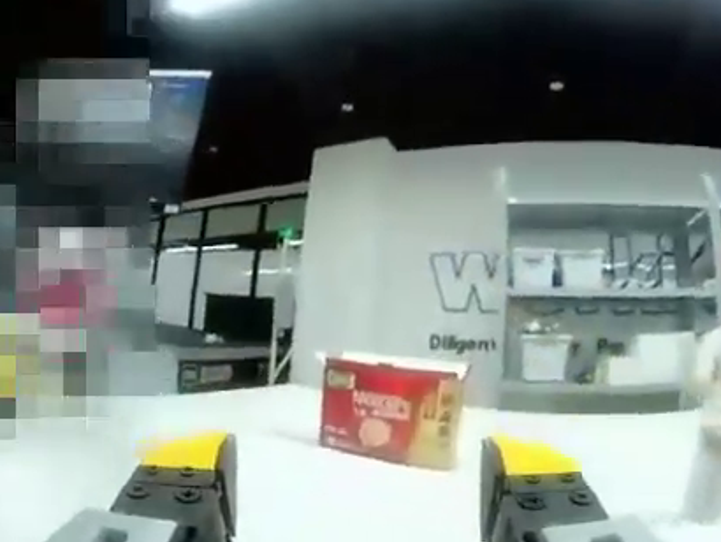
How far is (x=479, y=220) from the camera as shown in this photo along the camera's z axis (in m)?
2.772

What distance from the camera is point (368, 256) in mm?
2867

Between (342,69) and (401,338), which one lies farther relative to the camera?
(401,338)

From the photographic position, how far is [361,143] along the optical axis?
3081 millimetres

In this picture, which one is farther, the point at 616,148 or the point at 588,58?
the point at 616,148

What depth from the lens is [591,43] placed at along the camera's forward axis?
1592mm

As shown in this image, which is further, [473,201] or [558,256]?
[473,201]

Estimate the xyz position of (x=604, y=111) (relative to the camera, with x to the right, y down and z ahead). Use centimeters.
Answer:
(179.9, -117.2, 212.7)

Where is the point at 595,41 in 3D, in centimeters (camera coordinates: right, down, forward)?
(139.9, -136.5, 156.6)

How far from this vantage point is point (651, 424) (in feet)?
2.200

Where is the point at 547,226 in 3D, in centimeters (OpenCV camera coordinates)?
(135.7, -32.2, 244.0)

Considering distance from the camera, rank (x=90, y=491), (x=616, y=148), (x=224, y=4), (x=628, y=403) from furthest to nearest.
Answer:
1. (x=616, y=148)
2. (x=628, y=403)
3. (x=224, y=4)
4. (x=90, y=491)

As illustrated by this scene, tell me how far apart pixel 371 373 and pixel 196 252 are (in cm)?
456.6

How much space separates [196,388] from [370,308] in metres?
1.389

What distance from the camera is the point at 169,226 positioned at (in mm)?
4946

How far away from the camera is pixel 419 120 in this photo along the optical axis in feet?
8.986

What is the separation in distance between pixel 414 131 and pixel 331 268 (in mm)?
1318

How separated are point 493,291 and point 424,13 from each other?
1.958m

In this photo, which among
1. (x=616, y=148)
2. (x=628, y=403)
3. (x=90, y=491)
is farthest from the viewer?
(x=616, y=148)

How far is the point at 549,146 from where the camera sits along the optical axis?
262.7 cm

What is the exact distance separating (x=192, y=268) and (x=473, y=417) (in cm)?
445.1

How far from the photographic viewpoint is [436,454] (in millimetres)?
530

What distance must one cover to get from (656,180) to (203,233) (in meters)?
5.064
